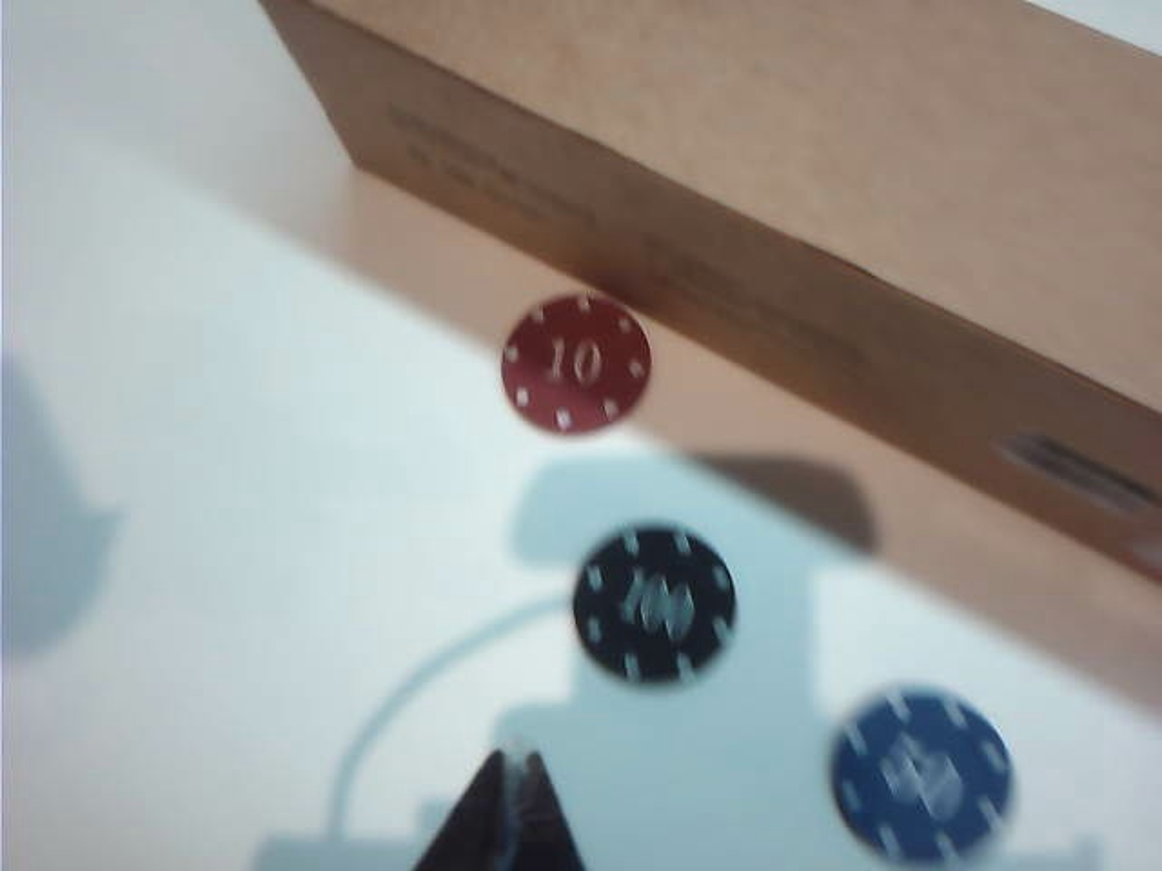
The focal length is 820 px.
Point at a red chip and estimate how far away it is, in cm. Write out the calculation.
Position in the image: (574, 363)
Opposite edges: (502, 363), (649, 363)
Size in pixels = 649 - 502 = 147 px
Physical size ≈ 3.8 cm
Depth = focal length · physical size / size in pixels = 820 · 3.8 / 147 = 21.2 cm
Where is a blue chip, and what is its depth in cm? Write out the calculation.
Position in the image: (921, 770)
Opposite edges: (832, 776), (1012, 776)
Size in pixels = 1012 - 832 = 180 px
Physical size ≈ 3.9 cm
Depth = focal length · physical size / size in pixels = 820 · 3.9 / 180 = 17.8 cm
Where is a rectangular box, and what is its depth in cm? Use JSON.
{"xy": [890, 200], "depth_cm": 14.4}
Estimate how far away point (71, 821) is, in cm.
19.7
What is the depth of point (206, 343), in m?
0.222
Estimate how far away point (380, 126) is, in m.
0.196
